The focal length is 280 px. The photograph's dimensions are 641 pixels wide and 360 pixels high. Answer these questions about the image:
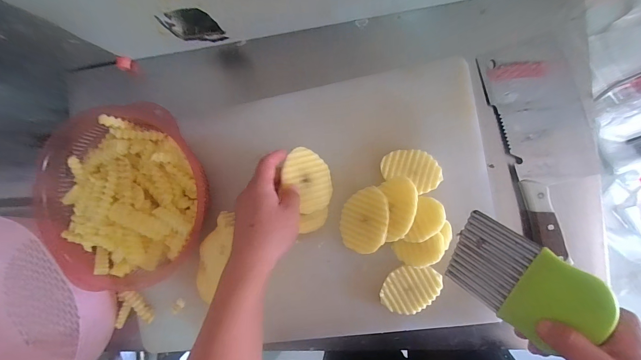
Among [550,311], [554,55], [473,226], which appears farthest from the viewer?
[554,55]

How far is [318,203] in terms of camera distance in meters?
0.384

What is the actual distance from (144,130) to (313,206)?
275 millimetres

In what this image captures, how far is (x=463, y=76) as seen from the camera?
38.5 centimetres

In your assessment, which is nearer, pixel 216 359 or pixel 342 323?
pixel 216 359

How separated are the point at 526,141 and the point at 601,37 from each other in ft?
0.738

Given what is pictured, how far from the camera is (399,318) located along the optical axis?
1.326 feet

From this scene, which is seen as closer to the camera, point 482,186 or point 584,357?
point 584,357

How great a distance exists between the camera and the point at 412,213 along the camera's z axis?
35.7 cm

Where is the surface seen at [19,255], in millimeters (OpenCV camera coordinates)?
(-566, 143, 531)

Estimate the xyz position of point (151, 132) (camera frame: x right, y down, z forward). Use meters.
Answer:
(-0.249, -0.070, 0.417)

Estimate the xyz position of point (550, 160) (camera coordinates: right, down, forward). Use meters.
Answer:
(0.307, -0.027, 0.377)

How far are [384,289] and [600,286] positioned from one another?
0.220 meters

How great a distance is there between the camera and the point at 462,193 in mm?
389

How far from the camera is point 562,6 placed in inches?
15.24

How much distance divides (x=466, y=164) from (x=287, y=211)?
25.3 cm

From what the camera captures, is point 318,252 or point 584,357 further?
point 318,252

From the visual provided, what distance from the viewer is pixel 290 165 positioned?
37.4cm

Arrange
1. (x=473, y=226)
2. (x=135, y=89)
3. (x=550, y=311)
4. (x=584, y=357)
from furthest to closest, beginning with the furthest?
1. (x=135, y=89)
2. (x=473, y=226)
3. (x=550, y=311)
4. (x=584, y=357)

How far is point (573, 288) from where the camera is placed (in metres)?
0.245

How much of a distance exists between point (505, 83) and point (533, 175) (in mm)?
131

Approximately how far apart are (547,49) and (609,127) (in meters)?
0.141

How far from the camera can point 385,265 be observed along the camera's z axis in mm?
407
